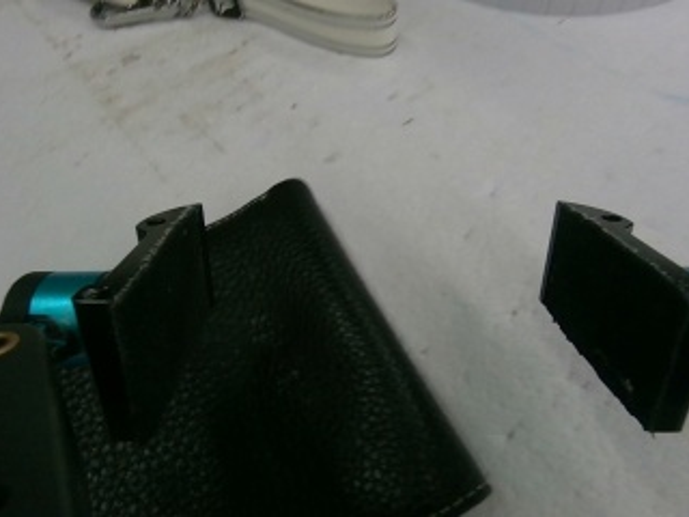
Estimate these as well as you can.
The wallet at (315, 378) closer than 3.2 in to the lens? no
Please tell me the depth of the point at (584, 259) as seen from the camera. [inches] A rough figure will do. 4 in
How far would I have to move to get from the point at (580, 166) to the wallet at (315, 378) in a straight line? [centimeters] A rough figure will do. 11 cm
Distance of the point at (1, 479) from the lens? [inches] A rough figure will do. 2 in
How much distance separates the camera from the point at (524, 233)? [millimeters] 143 mm
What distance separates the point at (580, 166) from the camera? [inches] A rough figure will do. 6 in
